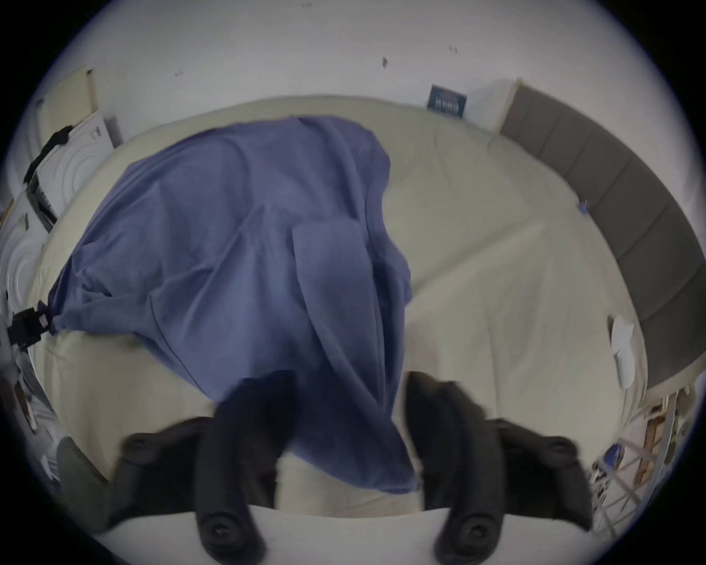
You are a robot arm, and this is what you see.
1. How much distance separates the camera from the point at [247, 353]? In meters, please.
0.177 m
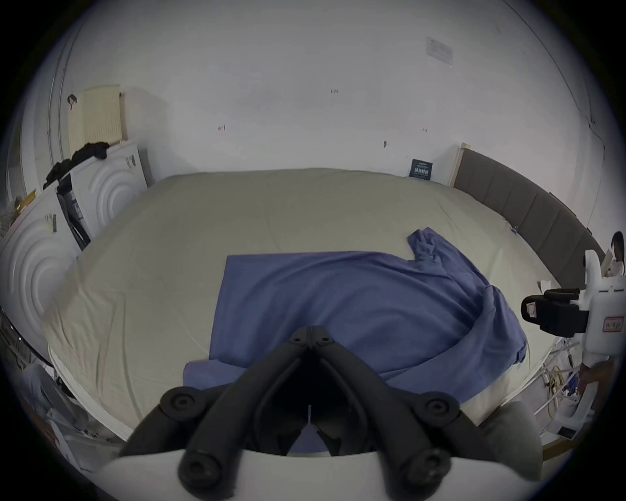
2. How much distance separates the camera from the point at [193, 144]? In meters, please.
0.865 m
